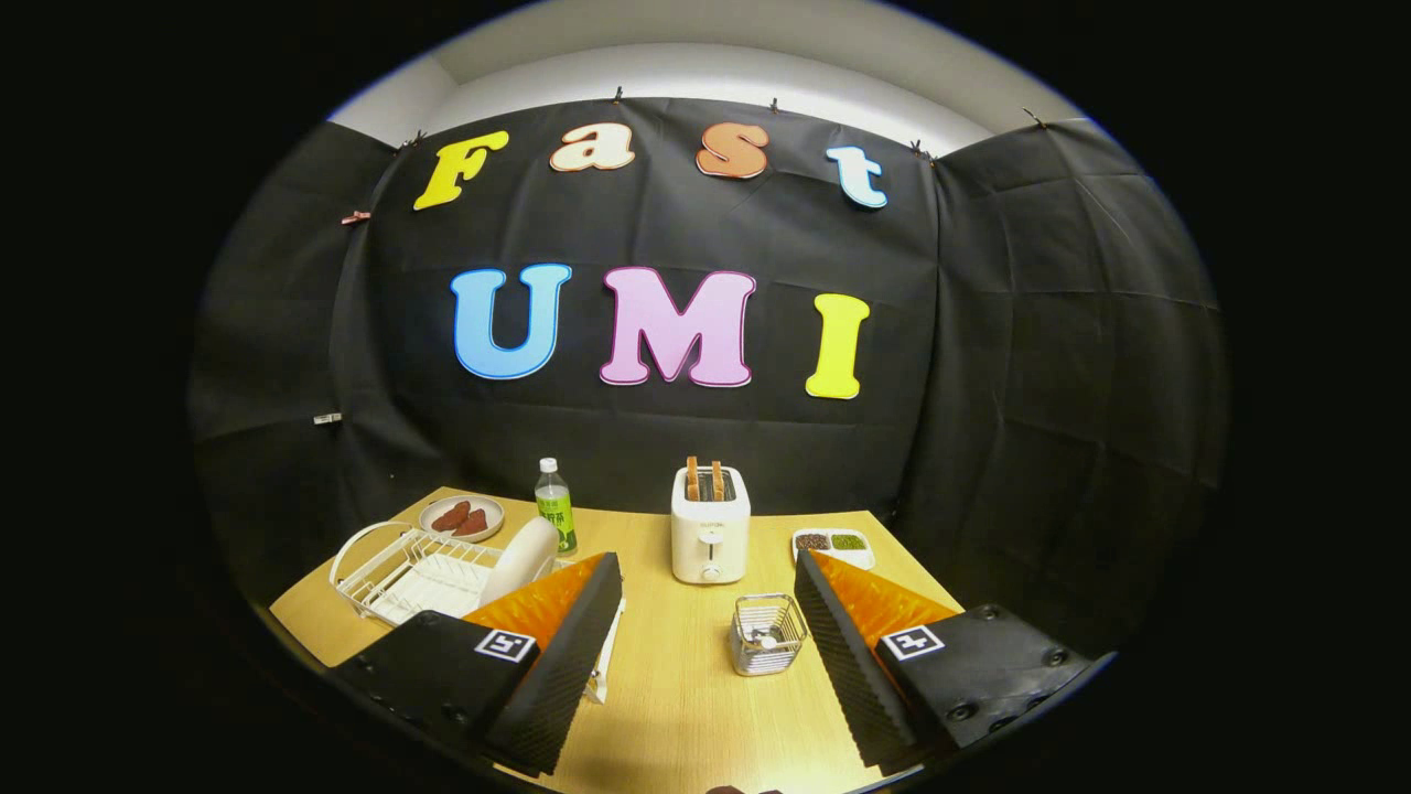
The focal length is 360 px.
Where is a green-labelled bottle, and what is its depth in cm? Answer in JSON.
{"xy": [551, 492], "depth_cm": 53.9}
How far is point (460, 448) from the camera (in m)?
0.757
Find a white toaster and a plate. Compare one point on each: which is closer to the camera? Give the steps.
White toaster: pixel (708, 522), depth: about 49.3 cm
Plate: pixel (482, 503), depth: about 68.2 cm
Comparison: 49.3 < 68.2
Answer: white toaster
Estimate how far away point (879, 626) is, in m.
0.078
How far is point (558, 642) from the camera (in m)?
0.073
